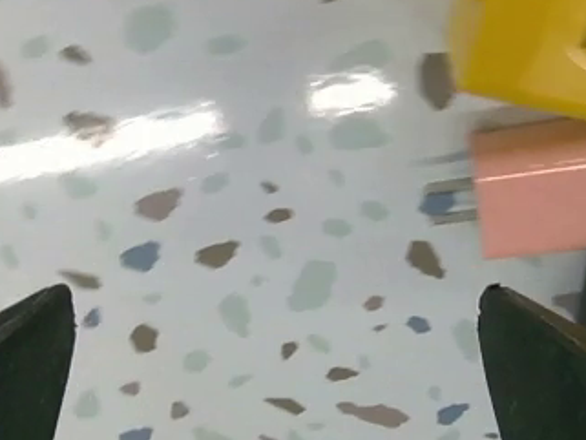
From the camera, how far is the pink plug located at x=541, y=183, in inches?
9.1 inches
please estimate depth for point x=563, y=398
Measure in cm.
10.6 centimetres
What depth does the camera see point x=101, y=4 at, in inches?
9.7 inches
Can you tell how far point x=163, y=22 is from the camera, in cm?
24.8 centimetres
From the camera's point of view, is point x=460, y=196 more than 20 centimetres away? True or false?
True
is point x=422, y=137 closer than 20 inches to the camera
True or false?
True
